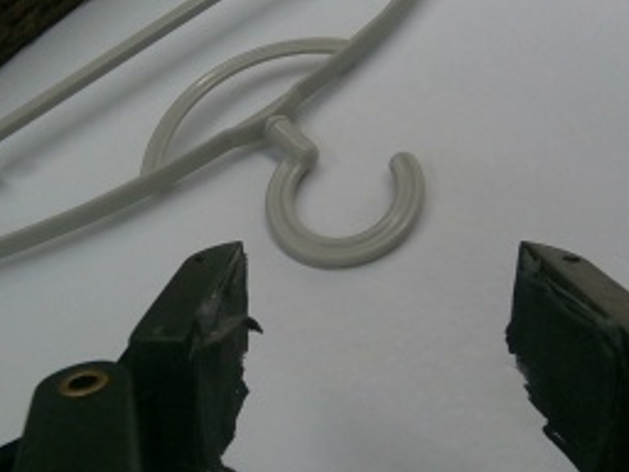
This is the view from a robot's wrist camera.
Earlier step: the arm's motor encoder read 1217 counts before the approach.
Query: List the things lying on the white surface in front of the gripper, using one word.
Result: Hanger
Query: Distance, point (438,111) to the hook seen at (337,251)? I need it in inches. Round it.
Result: 3in
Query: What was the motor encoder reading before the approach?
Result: 1217 counts
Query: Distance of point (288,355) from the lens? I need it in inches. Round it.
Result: 8in
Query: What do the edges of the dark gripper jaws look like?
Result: Ragged and torn
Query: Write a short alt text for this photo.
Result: Gripper open near a plastic hanger
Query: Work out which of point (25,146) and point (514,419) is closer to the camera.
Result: Point (514,419)
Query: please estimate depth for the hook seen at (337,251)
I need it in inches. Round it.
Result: 8in
